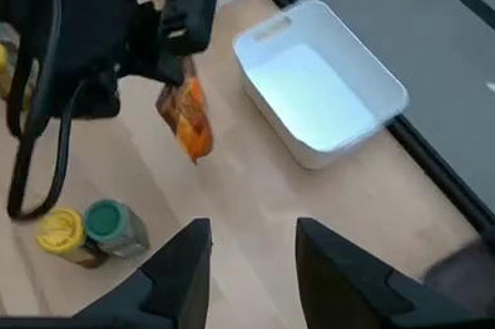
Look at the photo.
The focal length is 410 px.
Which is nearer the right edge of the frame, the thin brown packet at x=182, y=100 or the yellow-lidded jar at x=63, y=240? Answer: the thin brown packet
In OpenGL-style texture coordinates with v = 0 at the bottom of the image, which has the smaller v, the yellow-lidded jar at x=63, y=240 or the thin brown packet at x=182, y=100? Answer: the yellow-lidded jar
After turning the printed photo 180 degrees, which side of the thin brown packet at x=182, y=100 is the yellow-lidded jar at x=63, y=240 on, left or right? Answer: right
